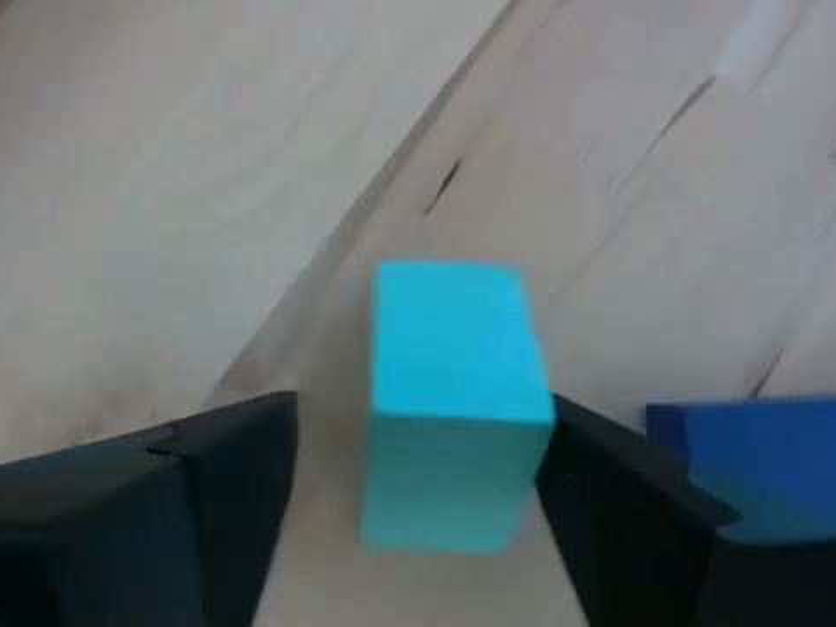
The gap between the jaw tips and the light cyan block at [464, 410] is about 1.0 inches.
